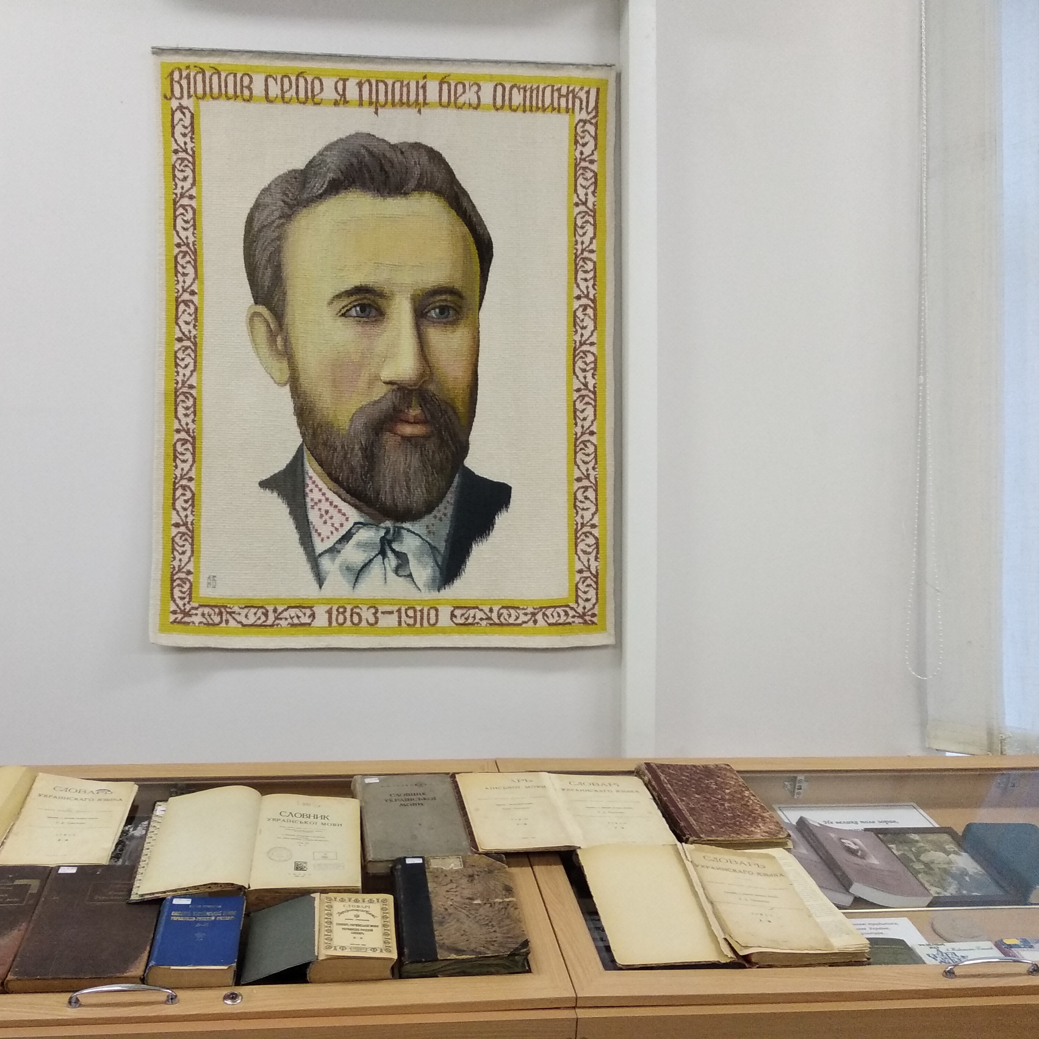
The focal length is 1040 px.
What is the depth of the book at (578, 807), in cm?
184.1
